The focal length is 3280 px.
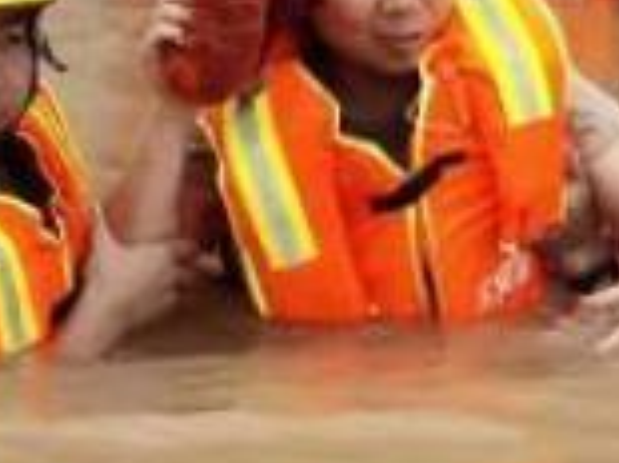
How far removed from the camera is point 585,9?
33.3 feet

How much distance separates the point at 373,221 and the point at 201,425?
75cm

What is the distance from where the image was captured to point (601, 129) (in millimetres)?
5355

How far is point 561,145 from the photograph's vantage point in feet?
17.0

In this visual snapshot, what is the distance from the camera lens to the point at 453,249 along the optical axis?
5.20m

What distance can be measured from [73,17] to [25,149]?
486 cm

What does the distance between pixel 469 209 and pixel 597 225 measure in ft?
1.00

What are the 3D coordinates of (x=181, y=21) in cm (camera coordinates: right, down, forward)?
(-19, -31, 487)

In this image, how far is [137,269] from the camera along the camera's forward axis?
5021 millimetres

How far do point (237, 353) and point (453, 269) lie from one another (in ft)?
1.28

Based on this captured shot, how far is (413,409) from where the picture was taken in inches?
185

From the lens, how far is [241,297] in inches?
208

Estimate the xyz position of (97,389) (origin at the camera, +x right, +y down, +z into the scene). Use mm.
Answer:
(-307, 229, 4791)

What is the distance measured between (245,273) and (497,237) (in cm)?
41

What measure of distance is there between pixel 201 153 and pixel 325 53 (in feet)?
0.84

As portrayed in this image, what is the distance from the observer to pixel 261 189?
5.10 m

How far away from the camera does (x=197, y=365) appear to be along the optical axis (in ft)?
16.3

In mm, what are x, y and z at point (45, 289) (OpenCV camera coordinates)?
(-395, 87, 4955)
